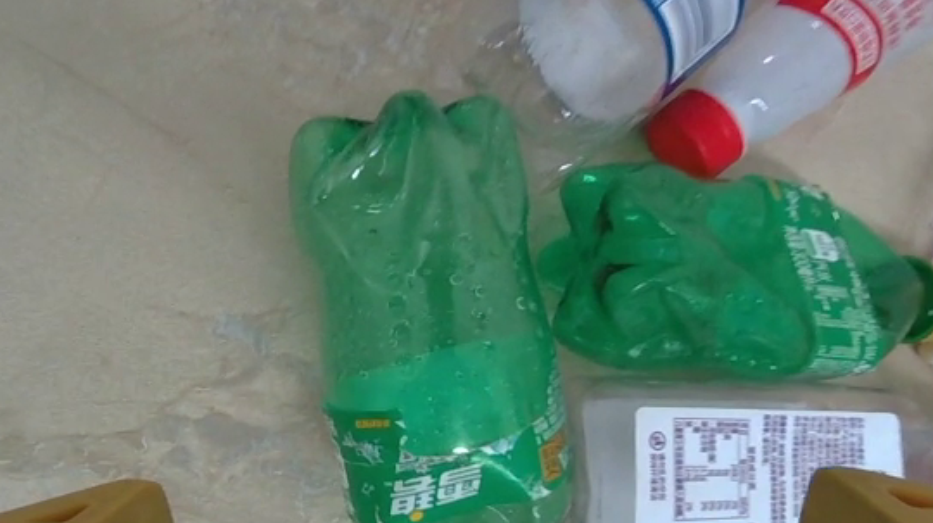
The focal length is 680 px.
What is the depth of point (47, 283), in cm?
18.4
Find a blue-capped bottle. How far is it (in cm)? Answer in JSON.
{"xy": [583, 37], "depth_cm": 18.2}
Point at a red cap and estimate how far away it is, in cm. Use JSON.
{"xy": [695, 137], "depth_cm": 22.0}
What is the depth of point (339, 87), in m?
0.21
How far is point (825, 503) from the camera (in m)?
0.09
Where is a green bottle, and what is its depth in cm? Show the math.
Pixel: (444, 409)
Opposite edges: (325, 408), (555, 369)
Size in pixels = √((555 − 325)² + (408 − 369)²) = 233 px
Actual size ≈ 5.7 cm
Depth = focal length × actual size ÷ size in pixels = 680 × 5.7 ÷ 233 = 16.6 cm
